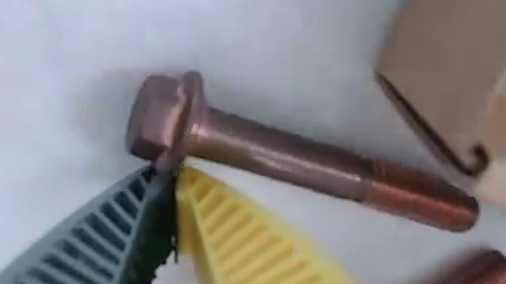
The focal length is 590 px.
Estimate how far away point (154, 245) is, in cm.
10.9
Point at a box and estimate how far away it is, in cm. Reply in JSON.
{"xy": [502, 65], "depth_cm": 8.4}
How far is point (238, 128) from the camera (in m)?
0.115
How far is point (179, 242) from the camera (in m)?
0.121
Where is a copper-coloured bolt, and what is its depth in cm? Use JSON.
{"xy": [485, 276], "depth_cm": 13.2}
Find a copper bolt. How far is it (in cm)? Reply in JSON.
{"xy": [172, 127], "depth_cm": 11.2}
